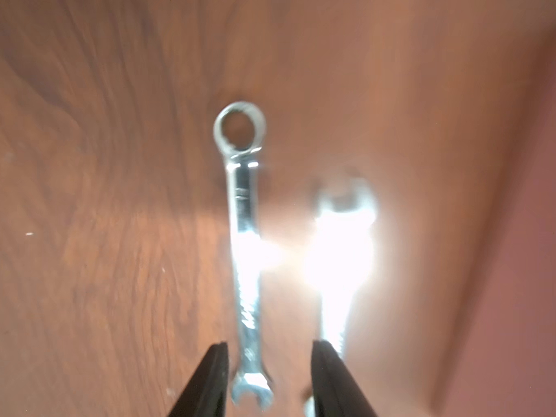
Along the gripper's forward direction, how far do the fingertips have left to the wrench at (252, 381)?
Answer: 42 mm more.
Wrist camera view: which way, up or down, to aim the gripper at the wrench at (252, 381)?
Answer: In the picture, down.
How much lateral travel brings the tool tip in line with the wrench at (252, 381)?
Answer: About 14 mm left.
